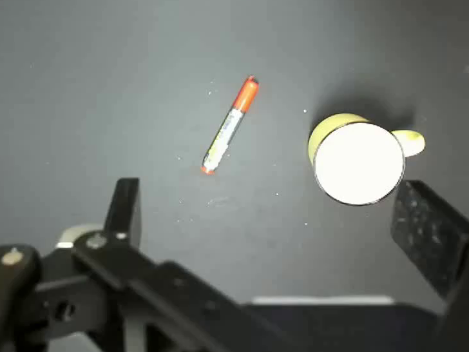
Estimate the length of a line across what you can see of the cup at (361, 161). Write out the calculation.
Actual span ~ 9.1 cm
Opposite edges: (349, 204), (372, 124)
Apparent span = sqrt((372 - 349)**2 + (204 - 124)**2) = 83 px
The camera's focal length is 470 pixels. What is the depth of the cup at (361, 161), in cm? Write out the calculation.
Depth = focal length * actual span / apparent span = 470 * 9.1 / 83 = 51.5 cm
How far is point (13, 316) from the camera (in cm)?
9.3
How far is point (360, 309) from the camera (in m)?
0.10
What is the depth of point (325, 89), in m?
0.59
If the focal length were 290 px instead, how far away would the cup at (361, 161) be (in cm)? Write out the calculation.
Depth = focal length * actual span / apparent span = 290 * 9.1 / 83 = 31.8 cm
